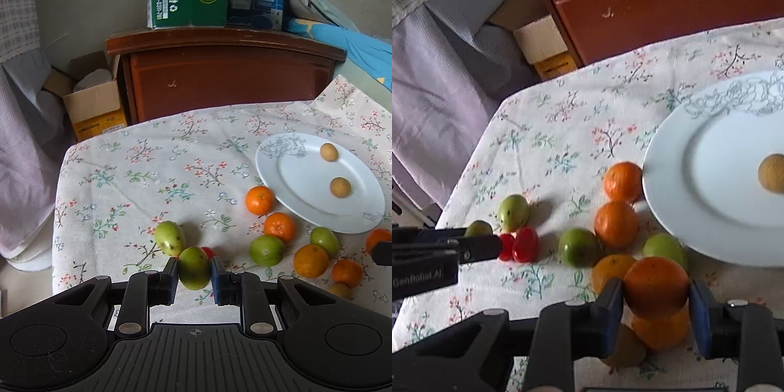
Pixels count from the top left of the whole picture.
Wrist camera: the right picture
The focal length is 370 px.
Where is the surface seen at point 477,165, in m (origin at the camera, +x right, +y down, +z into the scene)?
(-0.136, -0.037, 0.441)

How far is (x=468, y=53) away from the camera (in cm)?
58.7

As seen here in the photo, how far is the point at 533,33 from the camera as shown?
23.32 inches

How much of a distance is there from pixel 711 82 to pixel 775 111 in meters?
0.09

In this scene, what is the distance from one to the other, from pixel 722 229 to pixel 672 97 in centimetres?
18.4

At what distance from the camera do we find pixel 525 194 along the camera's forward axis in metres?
0.36

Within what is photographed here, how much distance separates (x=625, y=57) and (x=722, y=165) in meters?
0.24

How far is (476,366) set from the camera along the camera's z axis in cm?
6.7

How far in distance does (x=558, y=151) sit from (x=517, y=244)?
0.423 ft

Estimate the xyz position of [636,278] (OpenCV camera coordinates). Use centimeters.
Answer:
(1.8, 3.1, 13.7)

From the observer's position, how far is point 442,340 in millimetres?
80

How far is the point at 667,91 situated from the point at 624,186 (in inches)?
5.88

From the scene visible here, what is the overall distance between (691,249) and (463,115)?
1.763 ft

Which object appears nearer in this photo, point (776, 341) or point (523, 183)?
point (776, 341)

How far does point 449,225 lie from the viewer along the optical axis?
384 mm

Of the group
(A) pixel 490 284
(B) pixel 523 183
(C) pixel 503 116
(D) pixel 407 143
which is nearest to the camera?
(A) pixel 490 284

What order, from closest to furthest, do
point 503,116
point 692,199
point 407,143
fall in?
1. point 692,199
2. point 503,116
3. point 407,143

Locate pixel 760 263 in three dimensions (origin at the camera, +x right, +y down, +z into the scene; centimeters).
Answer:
(9.6, 3.9, 19.1)

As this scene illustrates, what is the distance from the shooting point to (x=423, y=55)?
567mm

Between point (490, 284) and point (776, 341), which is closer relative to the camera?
point (776, 341)

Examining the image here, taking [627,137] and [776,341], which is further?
[627,137]

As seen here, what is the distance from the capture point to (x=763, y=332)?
0.07 metres

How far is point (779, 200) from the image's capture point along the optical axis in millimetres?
223
